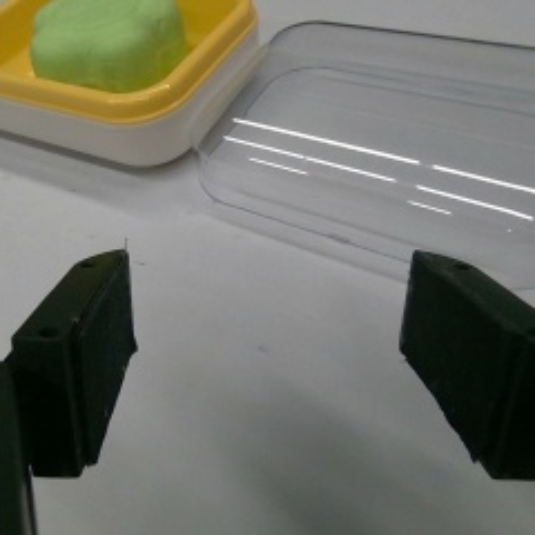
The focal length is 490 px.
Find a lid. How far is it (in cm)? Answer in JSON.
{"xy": [402, 141], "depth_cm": 18.6}
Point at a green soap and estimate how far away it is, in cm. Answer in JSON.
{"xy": [108, 45], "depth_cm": 18.0}
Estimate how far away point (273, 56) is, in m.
0.234
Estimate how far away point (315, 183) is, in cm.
17.9
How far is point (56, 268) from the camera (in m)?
0.173
